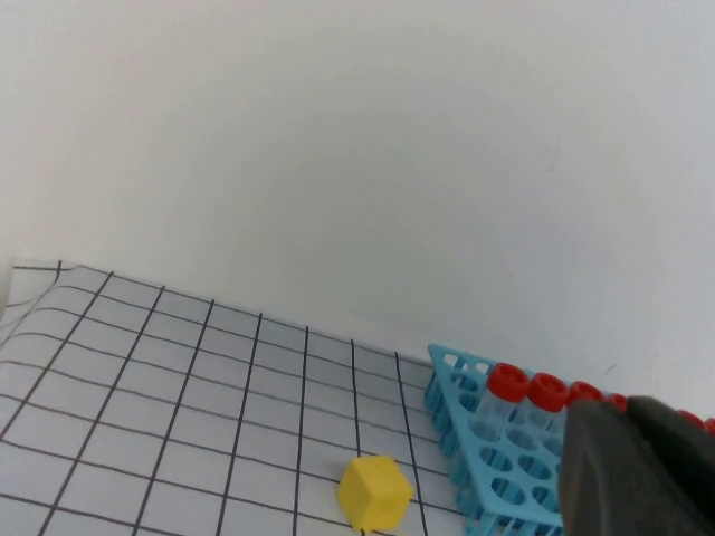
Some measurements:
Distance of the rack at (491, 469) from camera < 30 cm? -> no
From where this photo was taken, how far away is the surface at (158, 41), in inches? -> 23.9 in
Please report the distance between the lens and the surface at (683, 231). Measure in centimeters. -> 67.4 cm
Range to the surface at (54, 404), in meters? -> 0.498 m
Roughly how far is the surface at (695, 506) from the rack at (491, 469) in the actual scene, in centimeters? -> 45.2 cm
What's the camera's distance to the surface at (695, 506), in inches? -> 3.3 in
